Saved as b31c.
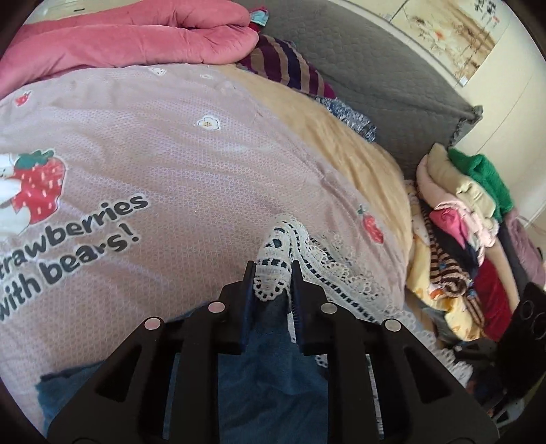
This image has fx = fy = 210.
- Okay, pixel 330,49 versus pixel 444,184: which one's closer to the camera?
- pixel 444,184
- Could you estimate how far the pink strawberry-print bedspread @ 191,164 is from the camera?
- 22.7cm
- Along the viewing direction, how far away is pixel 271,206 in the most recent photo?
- 24.6cm
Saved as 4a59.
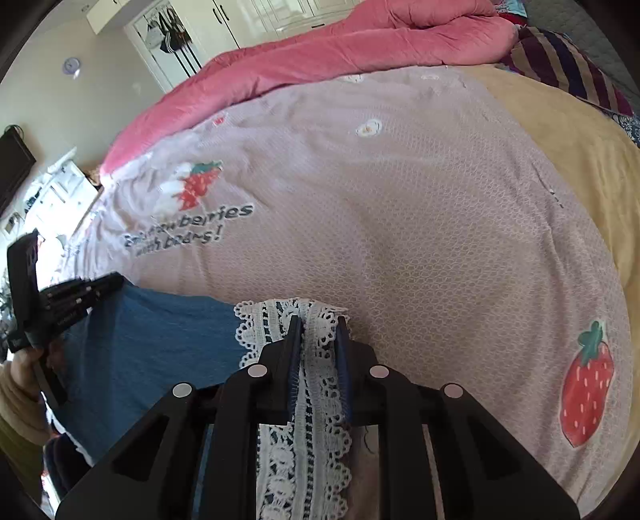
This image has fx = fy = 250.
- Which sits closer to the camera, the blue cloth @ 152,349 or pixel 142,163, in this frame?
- the blue cloth @ 152,349
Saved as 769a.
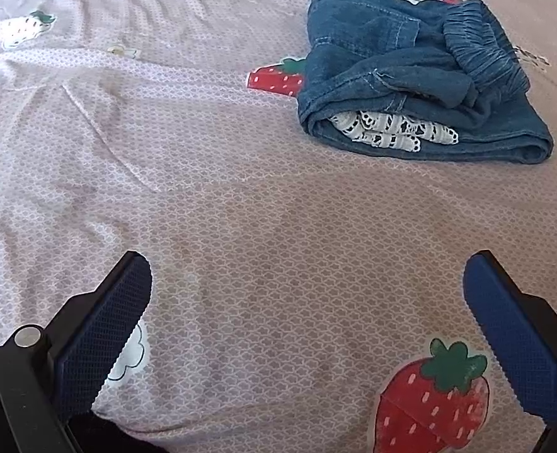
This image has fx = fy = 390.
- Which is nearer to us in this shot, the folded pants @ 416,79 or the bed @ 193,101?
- the folded pants
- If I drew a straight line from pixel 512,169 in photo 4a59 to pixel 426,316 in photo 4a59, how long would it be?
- 15.9cm
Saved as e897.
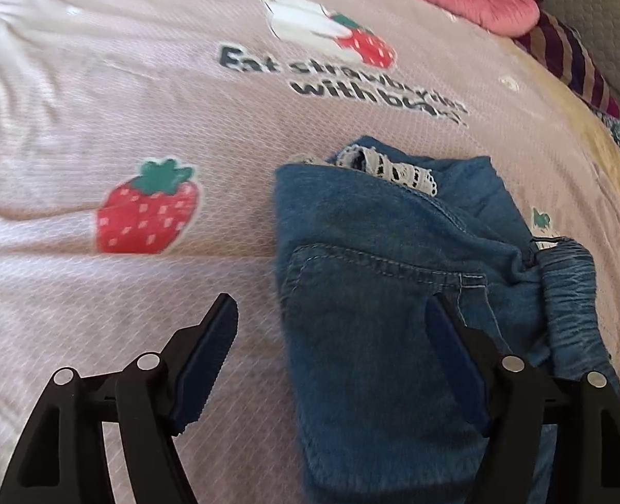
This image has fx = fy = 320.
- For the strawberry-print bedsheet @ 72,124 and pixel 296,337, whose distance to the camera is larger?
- the strawberry-print bedsheet @ 72,124
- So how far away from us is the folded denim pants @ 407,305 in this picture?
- 11.8cm
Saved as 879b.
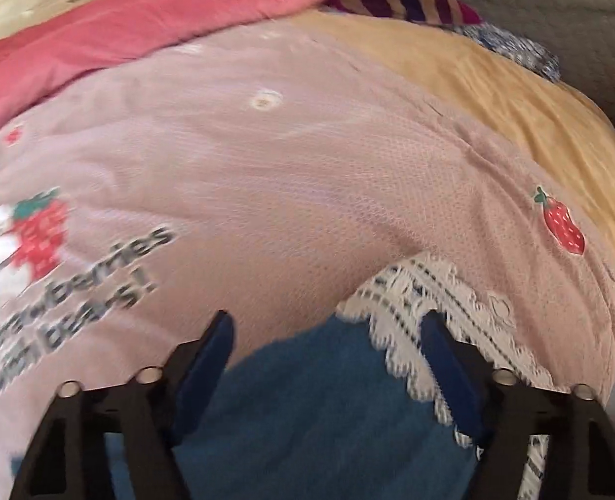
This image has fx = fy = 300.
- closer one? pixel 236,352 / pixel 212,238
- pixel 236,352
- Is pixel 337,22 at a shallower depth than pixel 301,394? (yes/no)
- no
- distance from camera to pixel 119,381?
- 14.0cm
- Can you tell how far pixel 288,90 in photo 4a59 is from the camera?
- 41.2cm
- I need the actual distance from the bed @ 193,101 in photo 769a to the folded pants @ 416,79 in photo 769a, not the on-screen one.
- 15.3cm
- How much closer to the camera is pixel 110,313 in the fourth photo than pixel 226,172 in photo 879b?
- 10.2cm
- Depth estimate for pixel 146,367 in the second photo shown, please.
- 15.4cm
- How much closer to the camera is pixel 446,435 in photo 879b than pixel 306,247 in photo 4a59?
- 7.1cm
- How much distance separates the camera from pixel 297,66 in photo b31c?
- 70.4cm
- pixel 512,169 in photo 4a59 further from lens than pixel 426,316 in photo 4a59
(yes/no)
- yes
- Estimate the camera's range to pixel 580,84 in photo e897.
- 60.5cm
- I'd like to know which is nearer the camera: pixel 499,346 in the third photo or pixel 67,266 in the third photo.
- pixel 499,346 in the third photo
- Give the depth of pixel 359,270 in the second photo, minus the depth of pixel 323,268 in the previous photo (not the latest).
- 3.8cm
